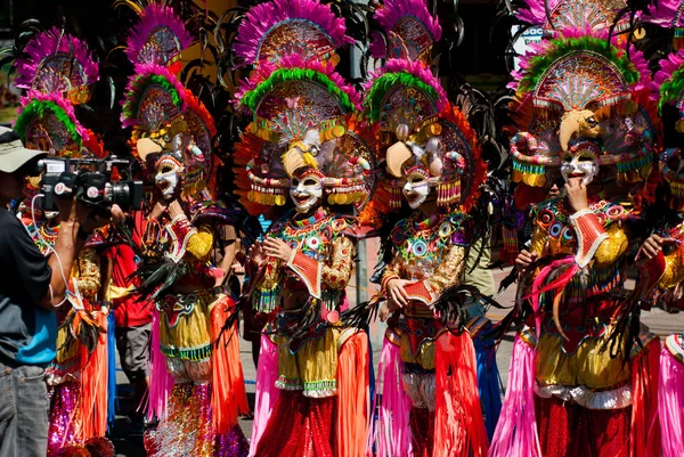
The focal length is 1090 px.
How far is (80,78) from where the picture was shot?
7.43 m

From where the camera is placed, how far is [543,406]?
5.42 m

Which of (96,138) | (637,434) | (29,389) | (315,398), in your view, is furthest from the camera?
(96,138)

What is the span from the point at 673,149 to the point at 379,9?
70.6 inches

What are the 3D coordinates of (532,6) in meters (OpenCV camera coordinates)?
(0.96, -1.11, 5.47)

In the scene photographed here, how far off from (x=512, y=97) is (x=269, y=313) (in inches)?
72.6

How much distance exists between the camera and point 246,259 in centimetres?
655

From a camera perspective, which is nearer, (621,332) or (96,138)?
(621,332)

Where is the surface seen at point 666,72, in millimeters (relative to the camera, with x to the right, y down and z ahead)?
(1461, -704, 4926)

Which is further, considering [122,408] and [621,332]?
[122,408]

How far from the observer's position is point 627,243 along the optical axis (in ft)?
17.0

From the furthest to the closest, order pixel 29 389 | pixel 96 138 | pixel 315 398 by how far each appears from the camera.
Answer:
pixel 96 138
pixel 315 398
pixel 29 389

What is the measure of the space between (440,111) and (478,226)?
2.12 feet

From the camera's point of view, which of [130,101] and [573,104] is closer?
[573,104]

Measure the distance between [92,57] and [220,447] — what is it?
2.91 meters

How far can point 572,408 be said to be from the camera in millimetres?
5355

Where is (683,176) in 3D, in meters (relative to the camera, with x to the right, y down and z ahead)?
(1.52, -0.23, 4.87)

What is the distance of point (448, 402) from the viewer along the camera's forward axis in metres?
5.68

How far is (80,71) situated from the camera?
292 inches

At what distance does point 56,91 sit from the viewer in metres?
7.53

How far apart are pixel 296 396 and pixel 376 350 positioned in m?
3.42

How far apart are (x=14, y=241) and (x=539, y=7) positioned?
2.81 m

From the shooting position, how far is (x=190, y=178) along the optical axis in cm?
670
